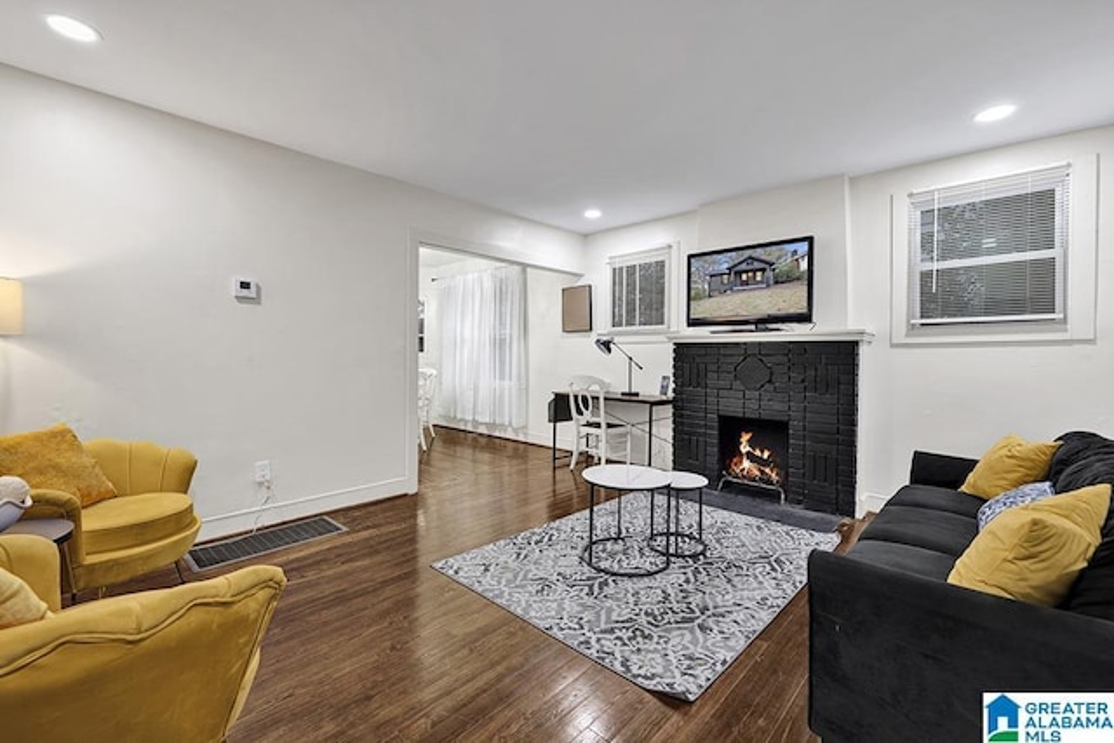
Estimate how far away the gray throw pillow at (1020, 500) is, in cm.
209.2
